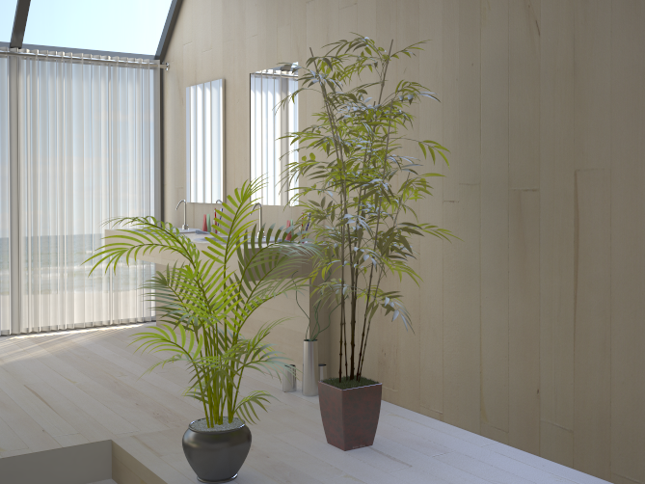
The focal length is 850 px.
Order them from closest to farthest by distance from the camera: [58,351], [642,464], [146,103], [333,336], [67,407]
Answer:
[642,464], [67,407], [333,336], [58,351], [146,103]

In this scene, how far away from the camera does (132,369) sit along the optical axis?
17.3 ft

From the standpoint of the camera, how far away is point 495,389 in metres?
3.70

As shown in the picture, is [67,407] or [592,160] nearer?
[592,160]

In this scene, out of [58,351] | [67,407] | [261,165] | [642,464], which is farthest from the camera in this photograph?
[58,351]

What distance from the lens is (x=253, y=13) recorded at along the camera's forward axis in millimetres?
5561

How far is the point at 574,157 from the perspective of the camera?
10.6 ft

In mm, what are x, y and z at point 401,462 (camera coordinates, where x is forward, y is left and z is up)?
(3453, -319, -881)

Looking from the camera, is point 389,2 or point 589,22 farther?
point 389,2

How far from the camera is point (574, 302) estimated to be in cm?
328

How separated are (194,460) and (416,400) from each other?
135cm

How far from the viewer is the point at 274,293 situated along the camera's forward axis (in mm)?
3052

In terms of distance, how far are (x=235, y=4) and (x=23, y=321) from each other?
279 centimetres

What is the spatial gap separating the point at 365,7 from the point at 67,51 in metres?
3.07

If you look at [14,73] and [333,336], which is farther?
[14,73]

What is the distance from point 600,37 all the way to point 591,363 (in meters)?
1.24

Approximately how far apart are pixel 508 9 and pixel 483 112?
0.45 meters

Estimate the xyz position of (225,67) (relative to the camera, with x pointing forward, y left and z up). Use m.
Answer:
(5.96, 0.68, 1.21)

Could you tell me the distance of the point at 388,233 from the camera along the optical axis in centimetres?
340

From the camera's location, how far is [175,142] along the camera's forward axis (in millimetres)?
6785

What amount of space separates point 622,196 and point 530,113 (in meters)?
0.58

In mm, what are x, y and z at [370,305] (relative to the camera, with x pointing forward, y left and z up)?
(3538, -201, -260)

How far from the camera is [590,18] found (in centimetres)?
313
